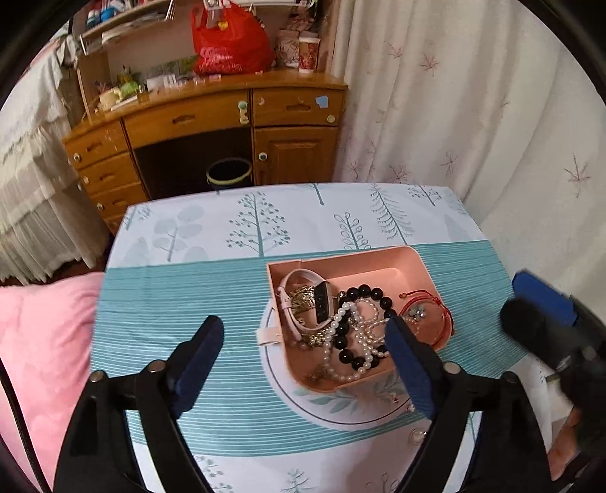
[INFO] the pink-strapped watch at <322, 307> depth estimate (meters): 0.24
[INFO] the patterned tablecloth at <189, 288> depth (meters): 0.26
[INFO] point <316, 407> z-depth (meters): 0.20
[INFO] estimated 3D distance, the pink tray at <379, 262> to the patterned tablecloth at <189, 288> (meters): 0.24
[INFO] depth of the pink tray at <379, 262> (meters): 0.28
